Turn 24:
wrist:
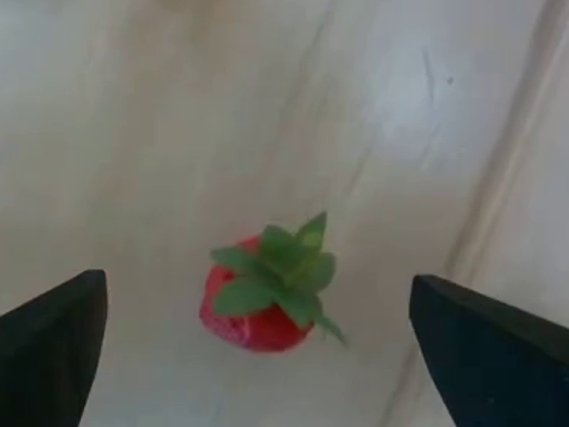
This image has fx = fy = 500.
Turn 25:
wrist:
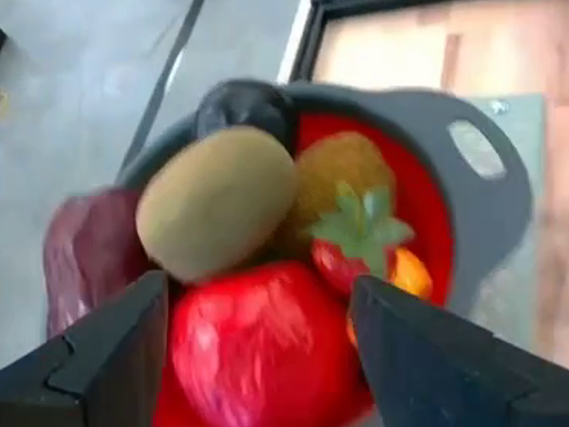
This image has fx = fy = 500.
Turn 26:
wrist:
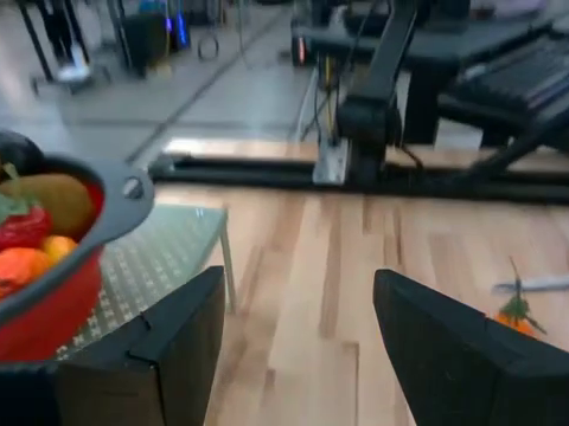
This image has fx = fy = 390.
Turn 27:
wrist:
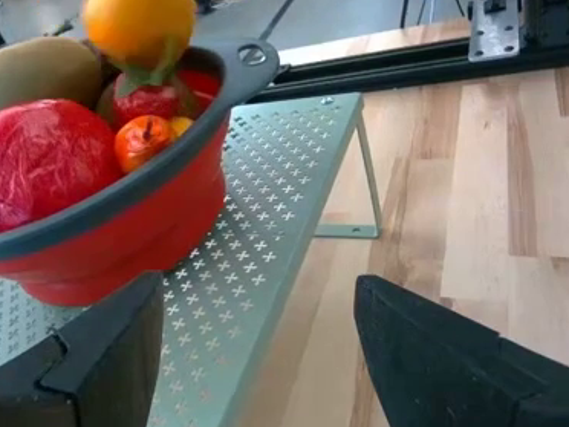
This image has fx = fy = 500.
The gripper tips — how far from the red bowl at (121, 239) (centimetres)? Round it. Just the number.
13
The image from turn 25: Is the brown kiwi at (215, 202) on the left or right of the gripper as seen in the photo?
left
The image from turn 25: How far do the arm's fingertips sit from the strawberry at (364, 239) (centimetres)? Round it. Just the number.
9
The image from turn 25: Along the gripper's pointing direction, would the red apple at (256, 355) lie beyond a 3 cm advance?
Yes
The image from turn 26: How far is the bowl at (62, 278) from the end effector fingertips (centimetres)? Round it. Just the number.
14
